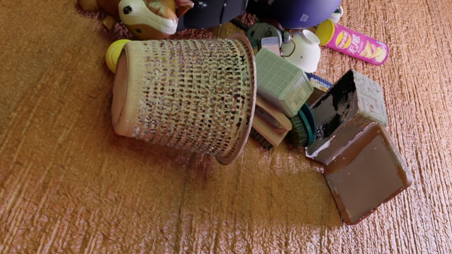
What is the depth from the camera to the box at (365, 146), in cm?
110.4
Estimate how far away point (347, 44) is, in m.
1.460
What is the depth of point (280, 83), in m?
1.052
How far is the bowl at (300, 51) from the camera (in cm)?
133.2
